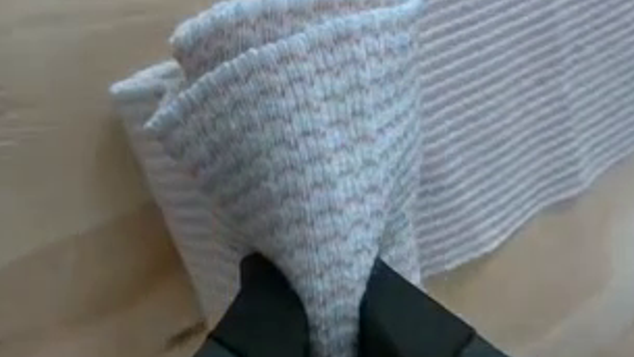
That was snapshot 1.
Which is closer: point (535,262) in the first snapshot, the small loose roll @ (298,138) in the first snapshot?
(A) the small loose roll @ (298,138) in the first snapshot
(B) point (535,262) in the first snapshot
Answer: (A) the small loose roll @ (298,138) in the first snapshot
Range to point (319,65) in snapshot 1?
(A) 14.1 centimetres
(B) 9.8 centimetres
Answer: (B) 9.8 centimetres
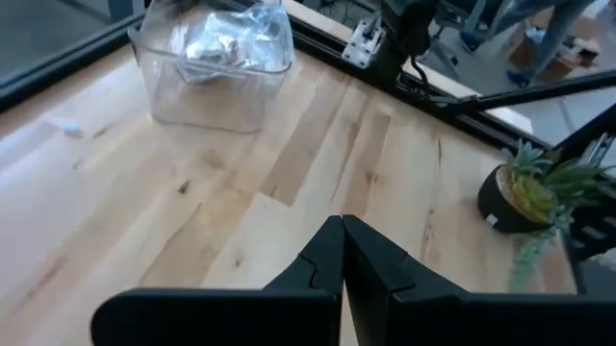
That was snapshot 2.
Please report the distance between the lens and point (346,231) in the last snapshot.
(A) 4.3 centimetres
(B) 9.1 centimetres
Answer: (B) 9.1 centimetres
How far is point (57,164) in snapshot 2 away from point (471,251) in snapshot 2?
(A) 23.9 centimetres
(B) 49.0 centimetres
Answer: (B) 49.0 centimetres
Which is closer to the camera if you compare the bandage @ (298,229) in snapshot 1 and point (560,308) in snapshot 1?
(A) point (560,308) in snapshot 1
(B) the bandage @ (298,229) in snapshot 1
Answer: (B) the bandage @ (298,229) in snapshot 1
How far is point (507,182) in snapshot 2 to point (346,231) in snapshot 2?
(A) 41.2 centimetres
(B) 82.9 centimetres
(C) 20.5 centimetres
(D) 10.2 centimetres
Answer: (A) 41.2 centimetres
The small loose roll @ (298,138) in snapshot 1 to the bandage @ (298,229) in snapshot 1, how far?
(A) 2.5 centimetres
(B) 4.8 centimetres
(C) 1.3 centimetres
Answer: (C) 1.3 centimetres
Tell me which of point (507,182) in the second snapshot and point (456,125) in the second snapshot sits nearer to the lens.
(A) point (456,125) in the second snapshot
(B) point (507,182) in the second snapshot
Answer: (B) point (507,182) in the second snapshot
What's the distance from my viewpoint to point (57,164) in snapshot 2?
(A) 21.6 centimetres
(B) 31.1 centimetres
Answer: (B) 31.1 centimetres
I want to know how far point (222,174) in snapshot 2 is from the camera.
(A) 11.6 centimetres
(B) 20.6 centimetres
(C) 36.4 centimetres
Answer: (C) 36.4 centimetres
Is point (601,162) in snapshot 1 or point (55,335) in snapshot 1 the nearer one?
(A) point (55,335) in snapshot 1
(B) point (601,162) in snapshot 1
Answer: (A) point (55,335) in snapshot 1
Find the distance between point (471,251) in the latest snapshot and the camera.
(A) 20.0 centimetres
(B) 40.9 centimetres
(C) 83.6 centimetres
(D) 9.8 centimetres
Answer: (B) 40.9 centimetres
